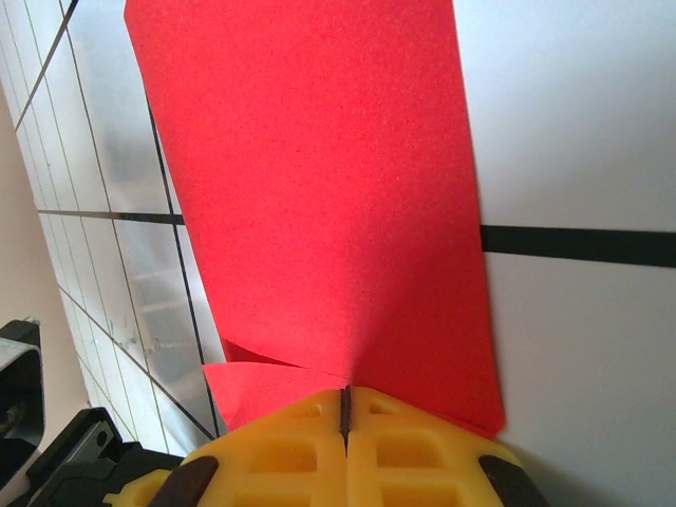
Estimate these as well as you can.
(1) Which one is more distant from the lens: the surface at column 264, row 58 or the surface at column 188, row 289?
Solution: surface at column 188, row 289
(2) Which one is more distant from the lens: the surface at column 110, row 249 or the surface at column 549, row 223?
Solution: surface at column 110, row 249
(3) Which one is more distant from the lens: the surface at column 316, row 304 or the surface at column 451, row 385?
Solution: surface at column 316, row 304
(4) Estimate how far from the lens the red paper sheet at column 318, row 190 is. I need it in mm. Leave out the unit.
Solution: 86
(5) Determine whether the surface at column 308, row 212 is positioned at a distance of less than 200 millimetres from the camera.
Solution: yes
